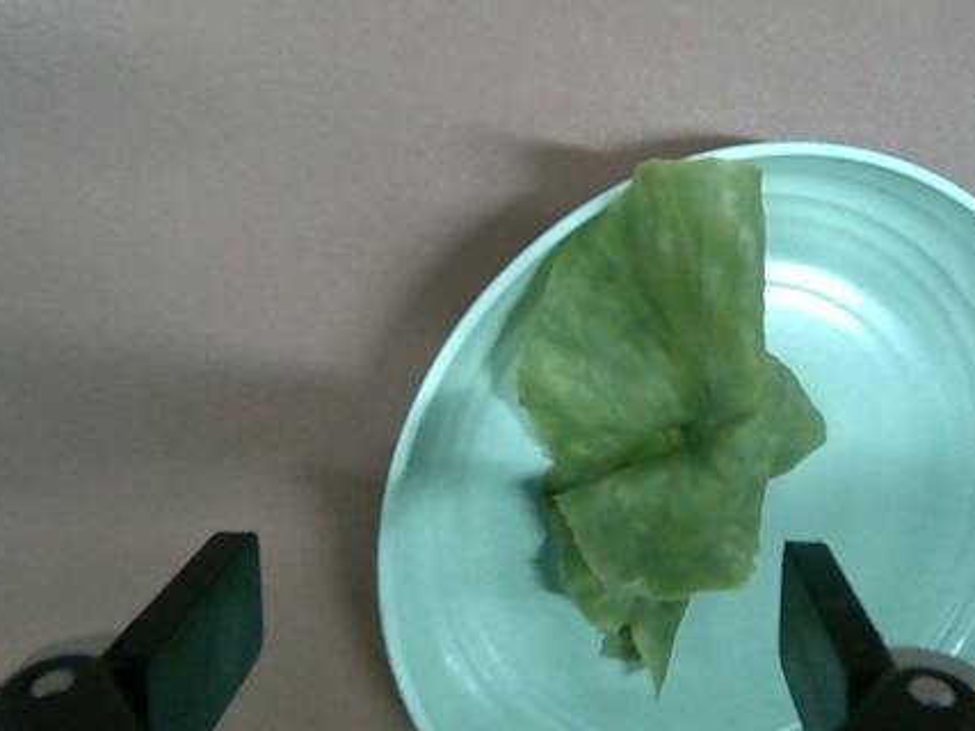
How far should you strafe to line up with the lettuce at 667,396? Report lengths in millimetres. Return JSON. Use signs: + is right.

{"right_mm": 31}

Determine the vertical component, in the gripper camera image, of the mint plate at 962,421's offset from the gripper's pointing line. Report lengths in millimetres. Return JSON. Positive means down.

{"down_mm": -5}

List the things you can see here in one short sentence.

There is a plate, a piece of what looks like lettuce, a plain tabletop and the two fingers of a gripper.

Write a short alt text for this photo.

A crumpled leafy green piece rests on a round dish, seen from above between two gripper fingers.

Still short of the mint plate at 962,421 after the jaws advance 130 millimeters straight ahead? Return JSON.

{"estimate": false}

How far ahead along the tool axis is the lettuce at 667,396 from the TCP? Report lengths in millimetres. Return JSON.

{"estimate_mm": 43}

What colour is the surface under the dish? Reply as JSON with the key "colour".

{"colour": "greyish brown"}

